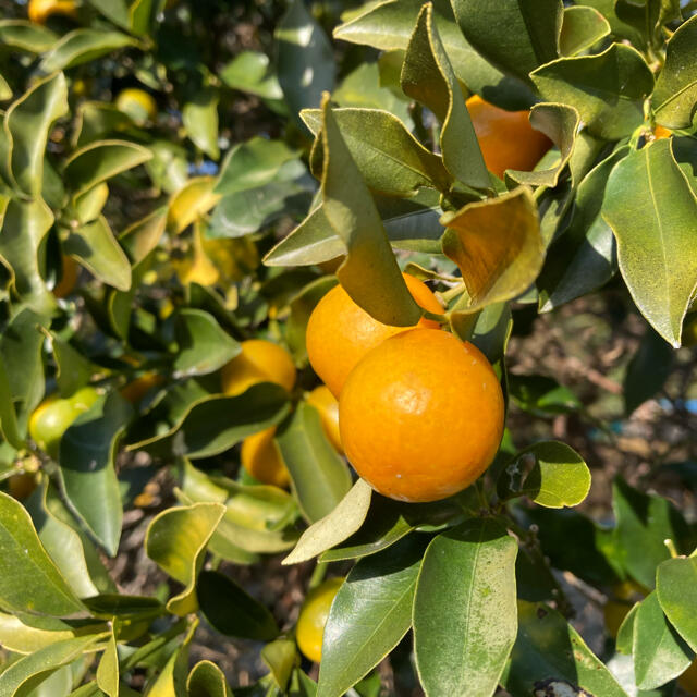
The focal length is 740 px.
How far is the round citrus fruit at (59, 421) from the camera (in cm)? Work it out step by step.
Edge pixels: (93, 387), (37, 447)
Physical span ~ 2.6 cm
Span in pixels = sqrt((93 - 37)**2 + (447 - 387)**2) = 82 px
Distance from the camera = focal length * physical span / span in pixels = 740 * 2.6 / 82 = 23.5 cm
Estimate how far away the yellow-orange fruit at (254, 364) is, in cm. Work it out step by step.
Edge pixels: (221, 371), (296, 371)
Physical span ~ 2.4 cm
Span in pixels = 296 - 221 = 75 px
Distance from the camera = focal length * physical span / span in pixels = 740 * 2.4 / 75 = 23.7 cm
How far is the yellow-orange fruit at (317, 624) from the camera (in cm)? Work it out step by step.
Edge pixels: (332, 578), (308, 660)
Physical span ~ 2.5 cm
Span in pixels = sqrt((332 - 308)**2 + (660 - 578)**2) = 85 px
Distance from the camera = focal length * physical span / span in pixels = 740 * 2.5 / 85 = 21.8 cm
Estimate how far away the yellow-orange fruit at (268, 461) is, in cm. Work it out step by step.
Edge pixels: (267, 429), (285, 488)
Physical span ~ 2.1 cm
Span in pixels = sqrt((285 - 267)**2 + (488 - 429)**2) = 62 px
Distance from the camera = focal length * physical span / span in pixels = 740 * 2.1 / 62 = 25.1 cm
